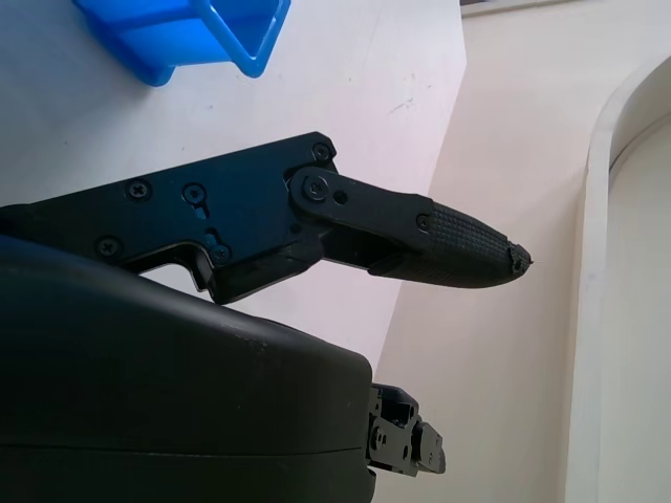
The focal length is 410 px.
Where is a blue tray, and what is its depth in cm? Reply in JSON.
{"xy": [190, 31], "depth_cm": 17.8}
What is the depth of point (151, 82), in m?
0.215
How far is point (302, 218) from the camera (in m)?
0.087
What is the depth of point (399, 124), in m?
0.494
